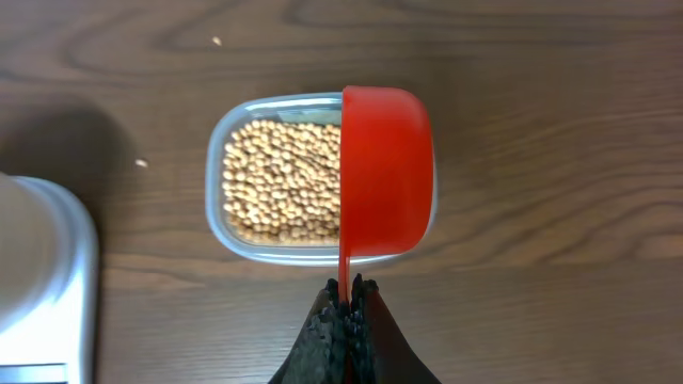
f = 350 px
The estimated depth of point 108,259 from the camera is 32 centimeters.
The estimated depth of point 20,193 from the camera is 27 centimeters.
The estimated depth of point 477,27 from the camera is 33 centimeters.
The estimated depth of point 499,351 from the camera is 28 centimeters.
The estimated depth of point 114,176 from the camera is 33 centimeters.
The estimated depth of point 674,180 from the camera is 29 centimeters.
